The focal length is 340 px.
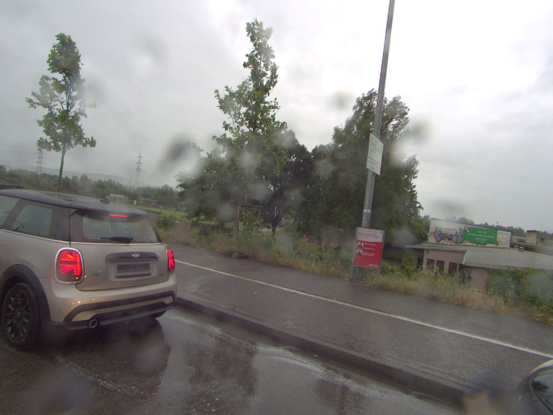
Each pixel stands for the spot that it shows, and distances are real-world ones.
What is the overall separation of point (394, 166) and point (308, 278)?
30.6 meters

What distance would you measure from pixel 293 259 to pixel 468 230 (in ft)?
162

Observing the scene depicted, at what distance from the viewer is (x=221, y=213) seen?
4669cm

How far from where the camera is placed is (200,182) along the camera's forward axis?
1685 inches

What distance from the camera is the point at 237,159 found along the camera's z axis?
40.5ft

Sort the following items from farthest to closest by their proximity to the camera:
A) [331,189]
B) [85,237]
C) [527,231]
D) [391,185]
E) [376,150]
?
[527,231]
[391,185]
[331,189]
[376,150]
[85,237]

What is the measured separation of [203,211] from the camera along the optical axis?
40.8 m

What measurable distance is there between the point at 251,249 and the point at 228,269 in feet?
6.53

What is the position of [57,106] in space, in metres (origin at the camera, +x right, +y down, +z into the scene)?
(-10.78, -4.79, 16.59)

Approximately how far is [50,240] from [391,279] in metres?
6.43

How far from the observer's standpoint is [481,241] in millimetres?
49351

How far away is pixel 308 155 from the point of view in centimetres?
3937

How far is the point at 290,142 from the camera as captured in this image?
10496mm

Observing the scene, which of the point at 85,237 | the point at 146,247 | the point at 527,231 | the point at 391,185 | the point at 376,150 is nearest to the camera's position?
the point at 85,237

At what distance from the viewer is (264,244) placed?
32.4ft

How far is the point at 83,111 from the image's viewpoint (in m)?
18.1

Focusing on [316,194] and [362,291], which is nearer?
[362,291]

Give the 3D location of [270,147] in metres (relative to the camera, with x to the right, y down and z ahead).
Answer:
(-0.17, -1.72, 10.25)

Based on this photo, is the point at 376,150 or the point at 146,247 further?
the point at 376,150

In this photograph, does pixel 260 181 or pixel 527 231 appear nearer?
pixel 260 181

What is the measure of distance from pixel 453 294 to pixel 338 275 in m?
2.51

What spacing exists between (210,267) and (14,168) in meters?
18.9

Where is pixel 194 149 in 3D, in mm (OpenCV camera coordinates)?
(-10735, -7204, 44316)
